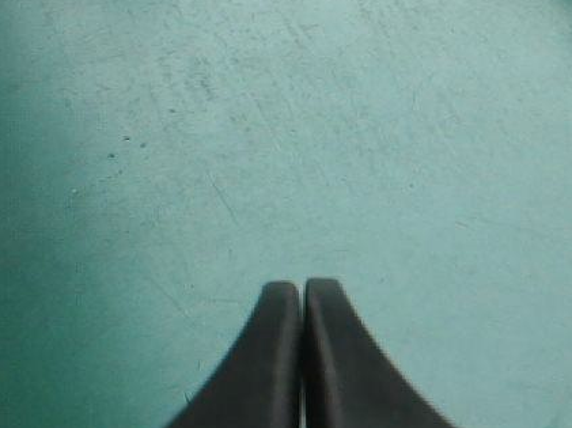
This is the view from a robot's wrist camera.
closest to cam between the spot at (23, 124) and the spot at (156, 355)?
The spot at (156, 355).
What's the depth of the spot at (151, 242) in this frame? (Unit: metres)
0.328 m.
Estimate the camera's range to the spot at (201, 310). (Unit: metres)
0.307 m.
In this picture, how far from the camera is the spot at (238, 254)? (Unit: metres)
0.324 m.
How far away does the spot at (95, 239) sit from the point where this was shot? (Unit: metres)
0.328 m.
